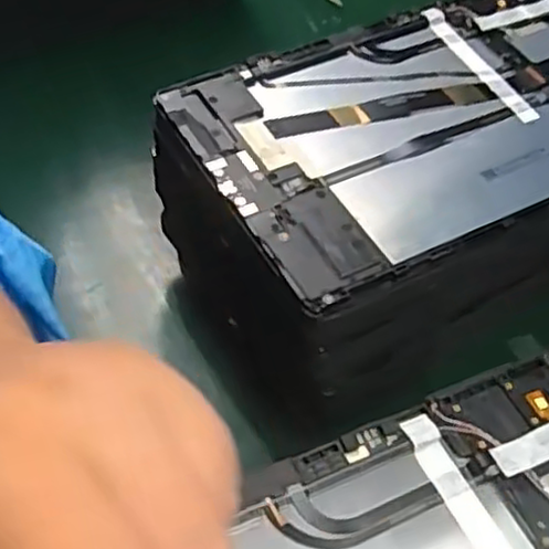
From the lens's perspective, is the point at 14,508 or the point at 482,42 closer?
the point at 14,508

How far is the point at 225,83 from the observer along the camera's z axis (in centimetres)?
38.4

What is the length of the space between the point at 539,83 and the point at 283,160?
0.487 ft

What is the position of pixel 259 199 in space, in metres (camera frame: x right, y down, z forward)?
(-0.007, -0.033, 0.336)

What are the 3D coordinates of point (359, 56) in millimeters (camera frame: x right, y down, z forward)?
(44, -114, 412)

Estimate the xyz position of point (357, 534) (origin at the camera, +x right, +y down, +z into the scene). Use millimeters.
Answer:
(25, 77, 222)

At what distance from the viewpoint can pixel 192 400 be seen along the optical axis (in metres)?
0.163

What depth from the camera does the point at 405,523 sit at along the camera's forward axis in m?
0.225

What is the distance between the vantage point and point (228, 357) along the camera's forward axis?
1.381 feet

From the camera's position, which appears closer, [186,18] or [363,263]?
[363,263]

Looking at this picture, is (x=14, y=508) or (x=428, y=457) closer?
(x=14, y=508)

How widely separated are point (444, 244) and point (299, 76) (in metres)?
0.127

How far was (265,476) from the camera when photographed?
0.746 feet

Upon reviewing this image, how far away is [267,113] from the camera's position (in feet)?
1.231

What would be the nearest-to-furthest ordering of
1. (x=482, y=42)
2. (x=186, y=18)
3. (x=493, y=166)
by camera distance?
(x=493, y=166), (x=482, y=42), (x=186, y=18)

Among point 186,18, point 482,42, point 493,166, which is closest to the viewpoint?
point 493,166

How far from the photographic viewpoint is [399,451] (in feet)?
0.784

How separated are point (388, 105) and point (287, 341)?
0.437 feet

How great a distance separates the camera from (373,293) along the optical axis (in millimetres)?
315

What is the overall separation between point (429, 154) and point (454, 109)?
36 millimetres

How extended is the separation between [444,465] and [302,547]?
0.175ft

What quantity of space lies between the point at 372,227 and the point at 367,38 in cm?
13.5

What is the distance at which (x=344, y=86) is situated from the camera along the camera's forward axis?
0.395 m
